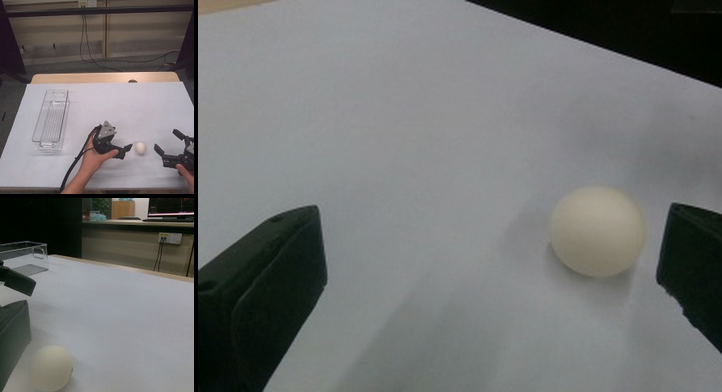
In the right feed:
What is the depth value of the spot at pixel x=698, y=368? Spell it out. One hundred forty-five millimetres.
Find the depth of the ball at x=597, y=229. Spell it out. One hundred forty-five millimetres.
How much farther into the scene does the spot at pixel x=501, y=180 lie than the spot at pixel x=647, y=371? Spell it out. Sixty-seven millimetres.
